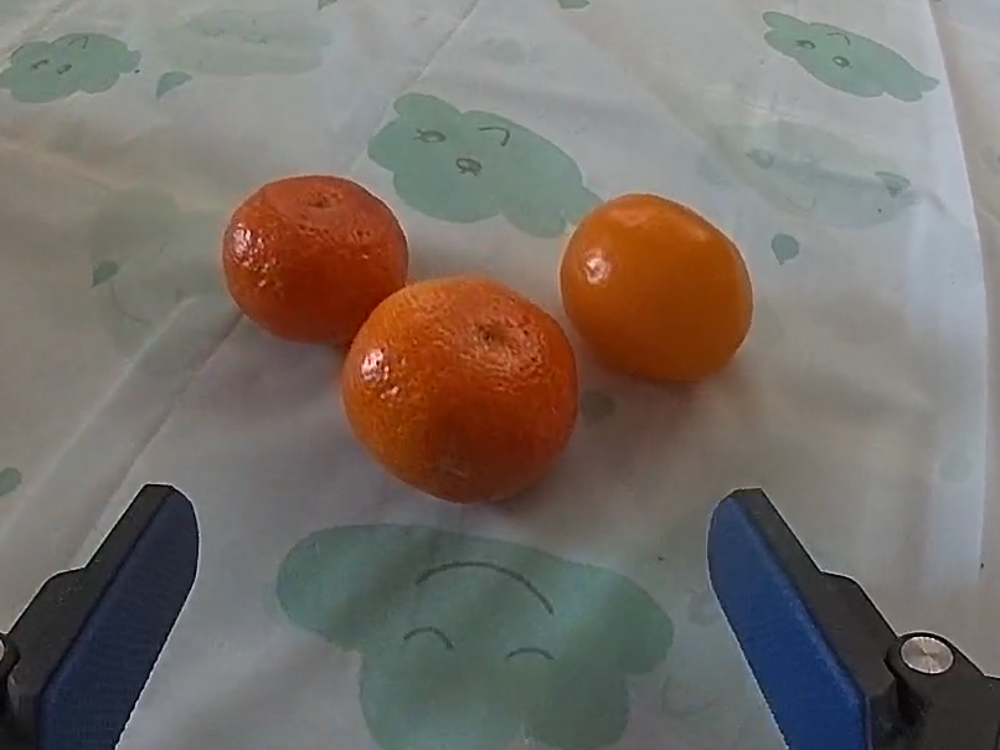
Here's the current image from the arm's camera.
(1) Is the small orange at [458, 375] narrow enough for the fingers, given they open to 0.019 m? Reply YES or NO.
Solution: NO
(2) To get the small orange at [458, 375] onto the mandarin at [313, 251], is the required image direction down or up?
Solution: up
